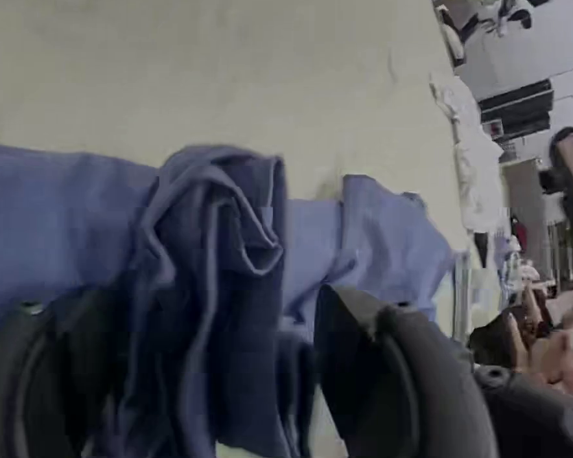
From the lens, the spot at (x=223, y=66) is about 20.2 centimetres away.
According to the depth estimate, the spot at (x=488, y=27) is 331.1 centimetres from the camera.
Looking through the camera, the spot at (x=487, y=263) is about 78.0 centimetres away.
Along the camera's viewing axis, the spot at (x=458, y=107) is 69.4 centimetres out.
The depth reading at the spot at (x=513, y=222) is 306.7 centimetres.
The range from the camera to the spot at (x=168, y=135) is 17.0 centimetres.
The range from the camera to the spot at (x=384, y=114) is 40.6 centimetres.
